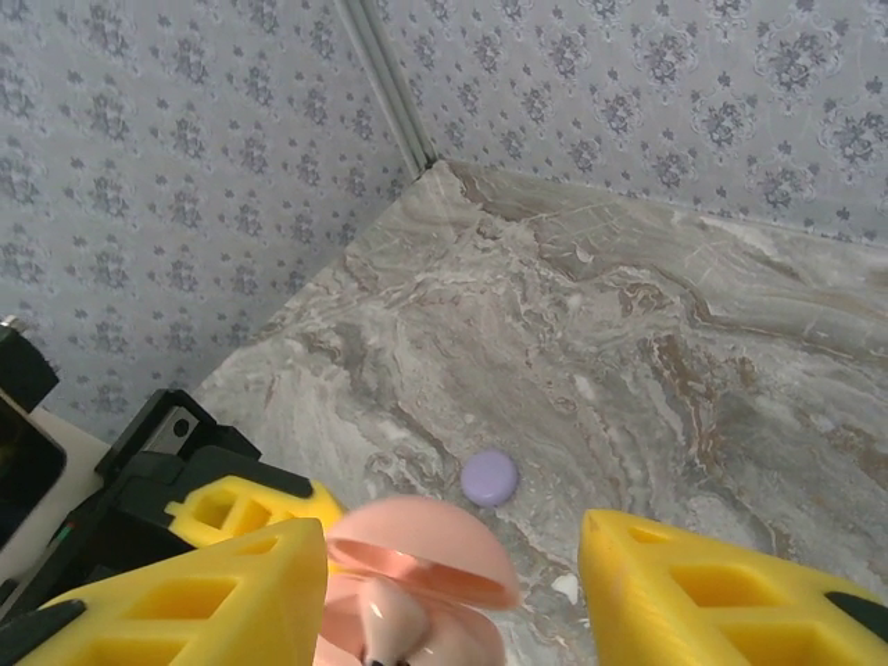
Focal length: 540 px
**Question:** How much approach distance remains between the fingertips and the pale pink earbud at pixel column 393, row 616? Give it in centimetres.
**Answer:** 1.1 cm

**Question:** The pale pink earbud at pixel column 393, row 616 is the target. How far do I shift sideways and vertically to align? Give it in centimetres.
**Answer:** left: 1.2 cm and down: 3.5 cm

